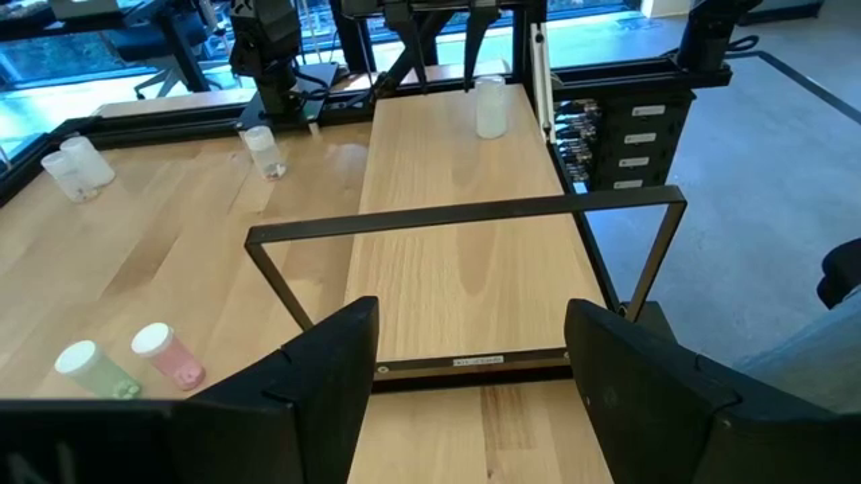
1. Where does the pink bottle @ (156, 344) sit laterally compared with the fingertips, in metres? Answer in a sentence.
Measured sideways from the fingers, the position of the pink bottle @ (156, 344) is 0.213 m to the left.
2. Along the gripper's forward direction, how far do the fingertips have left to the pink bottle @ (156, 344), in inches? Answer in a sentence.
The forward distance from the fingertips along the tool axis to the pink bottle @ (156, 344) is 6.9 in.
